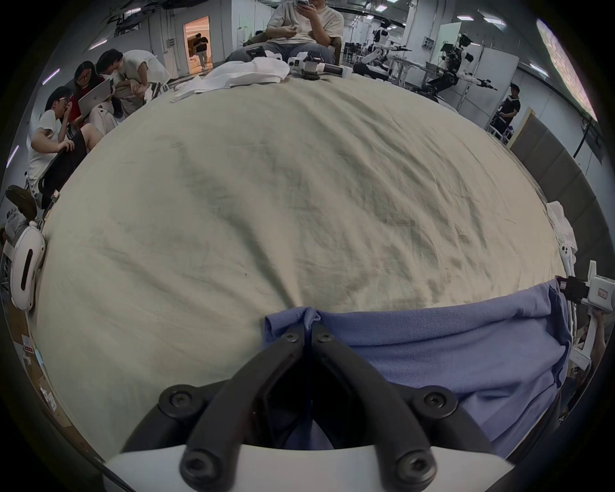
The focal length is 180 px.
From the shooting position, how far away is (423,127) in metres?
0.28

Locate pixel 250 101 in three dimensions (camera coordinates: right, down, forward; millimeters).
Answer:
(-109, -275, 260)

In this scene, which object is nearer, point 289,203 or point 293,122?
point 289,203

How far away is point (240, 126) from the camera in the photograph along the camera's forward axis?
0.668ft

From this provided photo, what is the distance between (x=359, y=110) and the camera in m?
0.26

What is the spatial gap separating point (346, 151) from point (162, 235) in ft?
0.66

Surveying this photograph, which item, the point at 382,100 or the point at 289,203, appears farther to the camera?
the point at 382,100

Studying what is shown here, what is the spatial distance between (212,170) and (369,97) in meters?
0.41

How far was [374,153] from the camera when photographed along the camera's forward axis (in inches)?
7.63

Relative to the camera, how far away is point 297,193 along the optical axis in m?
0.15

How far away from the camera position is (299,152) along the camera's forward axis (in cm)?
17.4

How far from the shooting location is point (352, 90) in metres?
0.35

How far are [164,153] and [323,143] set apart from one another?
0.22 m

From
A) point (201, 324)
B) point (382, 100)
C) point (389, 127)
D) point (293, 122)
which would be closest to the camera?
point (201, 324)

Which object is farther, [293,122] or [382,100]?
[382,100]

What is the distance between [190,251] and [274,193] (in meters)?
0.09

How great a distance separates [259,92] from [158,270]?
395 mm

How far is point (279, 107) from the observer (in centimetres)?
24.0

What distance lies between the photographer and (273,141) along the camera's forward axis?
18.3 cm

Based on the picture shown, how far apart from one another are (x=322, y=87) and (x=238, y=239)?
1.472 feet

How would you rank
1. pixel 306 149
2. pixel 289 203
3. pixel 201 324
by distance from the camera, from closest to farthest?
pixel 201 324
pixel 289 203
pixel 306 149

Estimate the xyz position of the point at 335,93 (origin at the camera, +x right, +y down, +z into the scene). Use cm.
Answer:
(6.2, -34.5, 31.1)

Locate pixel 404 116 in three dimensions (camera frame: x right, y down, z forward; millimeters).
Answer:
(207, -278, 287)
